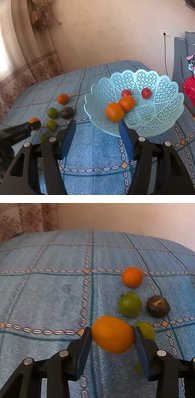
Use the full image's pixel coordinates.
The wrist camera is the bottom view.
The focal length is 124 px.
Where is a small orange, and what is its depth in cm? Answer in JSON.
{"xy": [132, 277], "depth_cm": 21.0}
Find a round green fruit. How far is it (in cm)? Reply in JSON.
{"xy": [129, 304], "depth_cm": 16.7}
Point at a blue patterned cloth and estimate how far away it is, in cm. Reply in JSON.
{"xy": [33, 294], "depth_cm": 17.9}
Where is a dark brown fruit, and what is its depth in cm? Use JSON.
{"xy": [158, 306], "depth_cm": 17.8}
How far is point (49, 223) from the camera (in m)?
0.813
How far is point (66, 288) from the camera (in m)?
0.202
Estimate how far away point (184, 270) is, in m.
0.292
